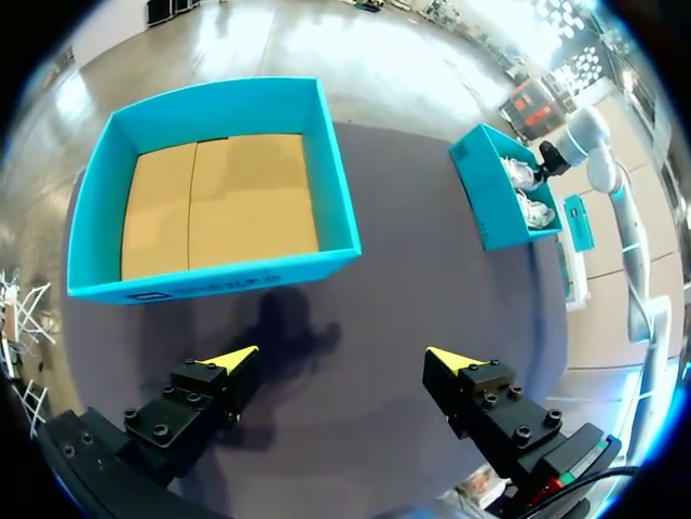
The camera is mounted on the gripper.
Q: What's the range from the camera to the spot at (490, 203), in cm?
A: about 45.2 cm
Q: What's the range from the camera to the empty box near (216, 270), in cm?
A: about 18.3 cm
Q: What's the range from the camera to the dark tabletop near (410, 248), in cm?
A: about 42.2 cm
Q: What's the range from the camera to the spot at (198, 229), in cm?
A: about 30.5 cm
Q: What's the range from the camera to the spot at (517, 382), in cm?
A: about 46.5 cm
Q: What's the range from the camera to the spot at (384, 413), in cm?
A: about 34.0 cm
